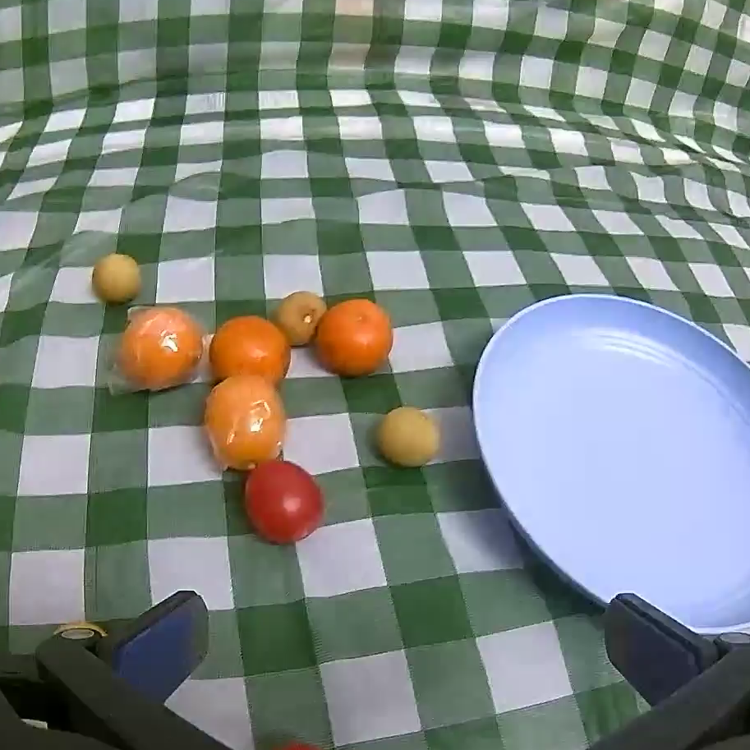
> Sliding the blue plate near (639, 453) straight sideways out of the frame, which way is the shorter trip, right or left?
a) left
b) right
b
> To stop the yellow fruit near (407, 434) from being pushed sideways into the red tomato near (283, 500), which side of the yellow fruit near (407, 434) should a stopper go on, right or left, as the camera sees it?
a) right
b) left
b
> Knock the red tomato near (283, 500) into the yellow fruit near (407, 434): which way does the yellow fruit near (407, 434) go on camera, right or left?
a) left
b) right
b
